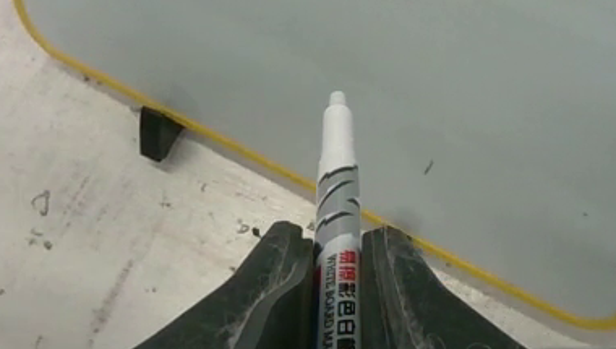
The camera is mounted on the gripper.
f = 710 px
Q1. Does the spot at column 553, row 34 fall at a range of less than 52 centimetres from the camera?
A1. Yes.

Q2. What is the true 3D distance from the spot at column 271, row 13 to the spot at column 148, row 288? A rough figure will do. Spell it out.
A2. Seventeen centimetres.

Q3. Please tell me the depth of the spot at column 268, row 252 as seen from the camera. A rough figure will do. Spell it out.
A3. Twelve centimetres.

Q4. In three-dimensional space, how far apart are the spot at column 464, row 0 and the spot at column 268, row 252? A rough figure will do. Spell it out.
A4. Fifteen centimetres.

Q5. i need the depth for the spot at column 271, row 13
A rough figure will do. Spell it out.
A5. Twenty-nine centimetres.

